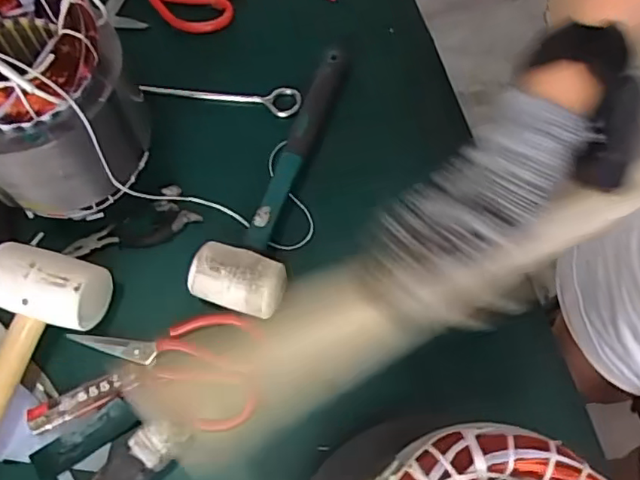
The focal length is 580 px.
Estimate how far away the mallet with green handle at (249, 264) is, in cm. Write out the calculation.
Opposite edges: (333, 48), (244, 314)
True size ≈ 25.0 cm
Apparent size = √((333 − 244)² + (314 − 48)²) = 280 px
Distance = focal length × true size / apparent size = 580 × 25.0 / 280 = 51.8 cm
